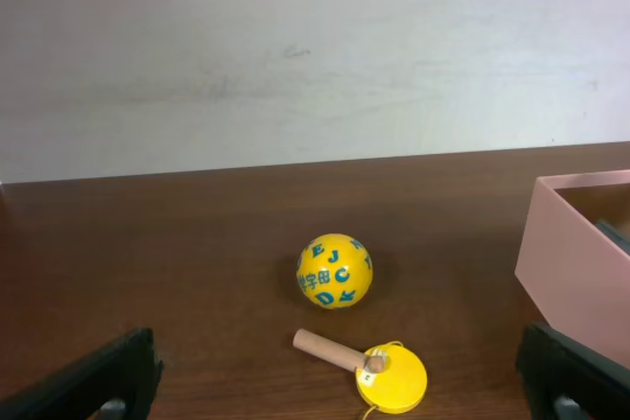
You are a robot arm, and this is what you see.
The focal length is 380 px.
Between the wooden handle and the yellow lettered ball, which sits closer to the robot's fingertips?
the wooden handle
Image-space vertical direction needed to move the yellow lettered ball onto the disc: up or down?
down
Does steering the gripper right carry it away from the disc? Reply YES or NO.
NO
